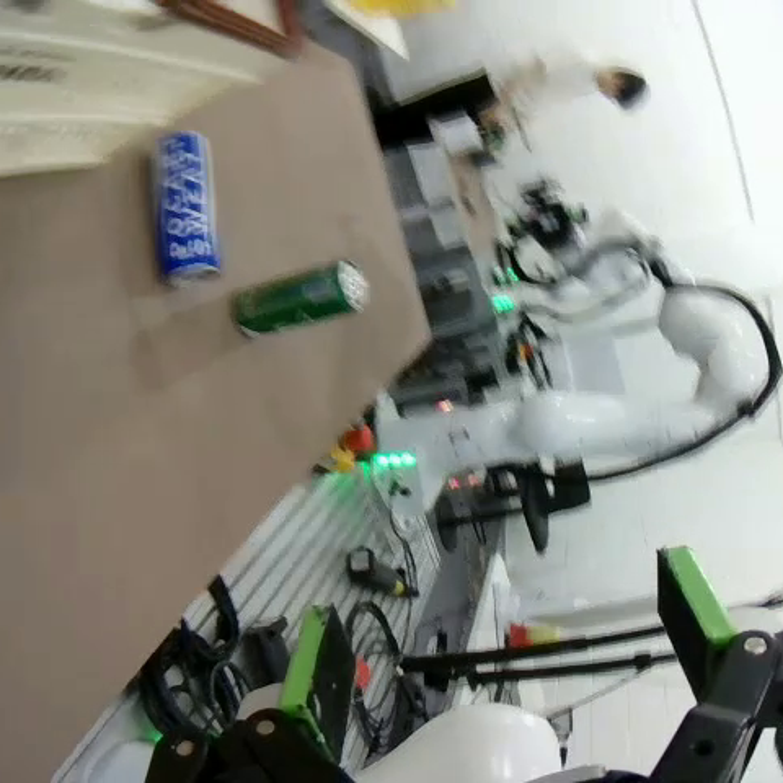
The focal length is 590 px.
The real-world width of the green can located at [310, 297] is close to 4.7 cm.
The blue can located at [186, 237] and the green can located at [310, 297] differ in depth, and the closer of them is the blue can.
